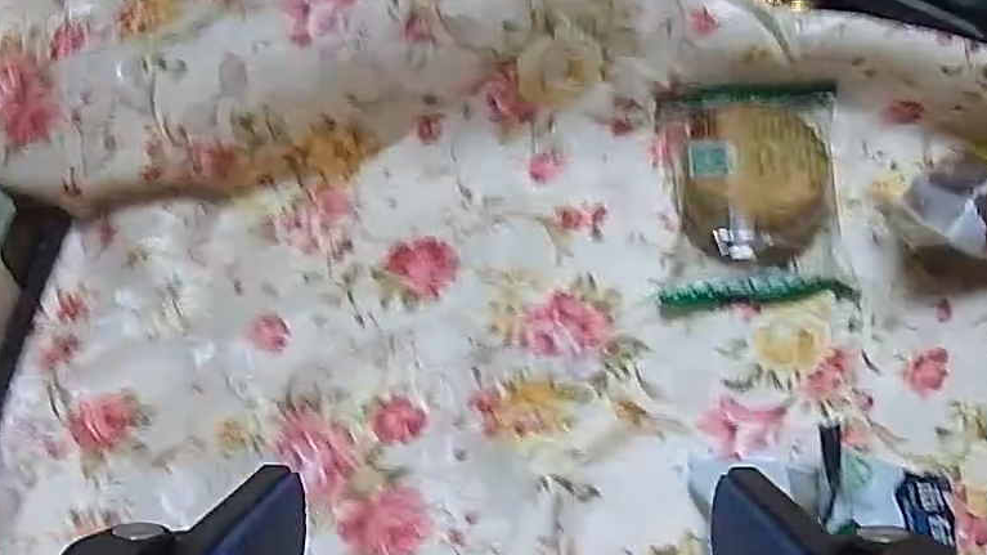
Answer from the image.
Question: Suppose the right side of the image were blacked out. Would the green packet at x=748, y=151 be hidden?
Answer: yes

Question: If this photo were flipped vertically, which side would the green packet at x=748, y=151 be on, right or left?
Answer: right

